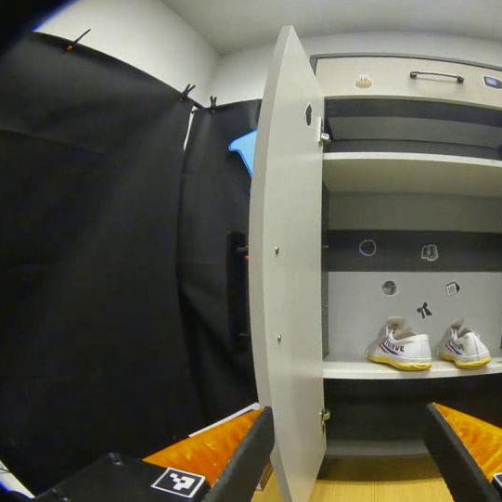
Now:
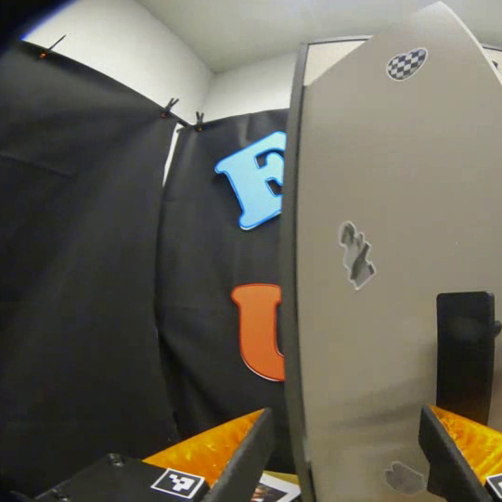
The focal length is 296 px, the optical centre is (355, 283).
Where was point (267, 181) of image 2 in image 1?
hidden
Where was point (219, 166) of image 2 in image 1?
[232, 145]
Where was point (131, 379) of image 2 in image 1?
[155, 327]
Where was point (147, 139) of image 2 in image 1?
[167, 121]
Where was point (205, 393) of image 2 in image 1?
[218, 342]
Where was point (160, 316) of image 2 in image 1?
[180, 273]
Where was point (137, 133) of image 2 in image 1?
[159, 116]
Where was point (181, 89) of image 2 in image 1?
[190, 70]
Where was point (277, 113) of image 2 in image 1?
hidden
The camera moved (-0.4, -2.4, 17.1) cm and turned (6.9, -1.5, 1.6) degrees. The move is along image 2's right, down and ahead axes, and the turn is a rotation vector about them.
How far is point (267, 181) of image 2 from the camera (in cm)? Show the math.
In image 1: hidden, so can't triangulate
Estimated depth ≈ 80.8 cm
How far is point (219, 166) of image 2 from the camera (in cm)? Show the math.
In image 1: (232, 145)
Lens distortion: too large to triangulate
Estimated depth ≈ 79.7 cm
